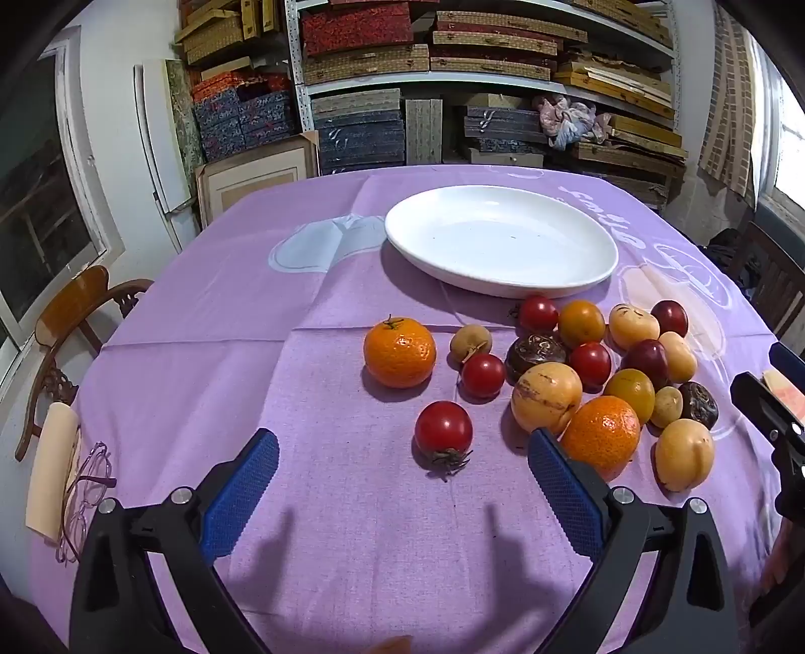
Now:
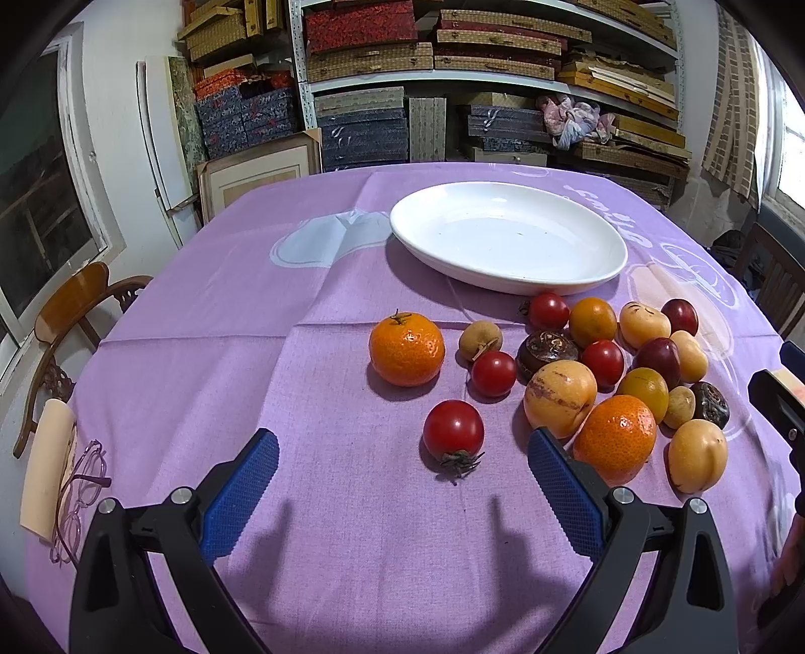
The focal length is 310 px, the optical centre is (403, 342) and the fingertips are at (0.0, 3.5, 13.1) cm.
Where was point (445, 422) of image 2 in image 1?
[434, 422]
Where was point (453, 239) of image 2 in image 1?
[446, 243]
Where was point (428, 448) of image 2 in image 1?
[419, 447]
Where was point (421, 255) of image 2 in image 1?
[415, 260]
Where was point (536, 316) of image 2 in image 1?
[526, 319]
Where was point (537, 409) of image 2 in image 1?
[523, 409]
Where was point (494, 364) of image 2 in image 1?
[484, 367]
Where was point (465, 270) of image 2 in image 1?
[457, 275]
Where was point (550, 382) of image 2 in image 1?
[535, 384]
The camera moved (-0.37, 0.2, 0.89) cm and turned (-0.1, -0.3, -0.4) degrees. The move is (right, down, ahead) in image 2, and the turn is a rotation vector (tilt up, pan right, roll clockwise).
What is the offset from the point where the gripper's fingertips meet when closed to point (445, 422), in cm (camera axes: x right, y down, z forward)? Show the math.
Match in image 1: (434, 422)
Lens distortion: small
With the camera's turn undone = (434, 422) rotated by (0.1, 0.3, 0.4) degrees = (435, 422)
Parallax in x = 435 - 445 = -10 px
Pixels from centre = 435 - 403 = 32 px
Depth = (focal length · move right - pixels from centre · move ahead) / parallax = (310 · (-0.37) - 32 · 0.89) / (-10) = (-114.7 - 28.48) / (-10) = -143.18 / (-10) = 14.3 cm
Right of the camera = (x - centre x) · depth / focal length = (445 - 403) · 14.3 / 310 = 1.9 cm
Down from the camera = (y - centre y) · depth / focal length = (422 - 342) · 14.3 / 310 = 3.7 cm
Offset = (right, down, depth) - fingertips = (1.9, 3.7, 14.3) - (0.0, 3.5, 13.1) = (1.9, 0.2, 1.2) cm
If I closed now, would that point be between the fingertips? maybe
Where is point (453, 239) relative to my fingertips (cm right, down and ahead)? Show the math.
Match in image 1: (446, 243)
Lens distortion: small
With the camera's turn undone = (446, 243) rotated by (0.1, 0.3, 0.4) degrees = (448, 243)
Parallax in x = 448 - 453 = -5 px, too small to triangulate
Depth ≈ 32.1 cm
Right of the camera ≈ 5.4 cm
Down from the camera ≈ -11.2 cm
Offset = (right, down, depth) - fingertips = (5.4, -11.2, 32.1) - (0.0, 3.5, 13.1) = (5.4, -14.7, 19.0) cm
If I closed now, would that point be between the fingertips? no
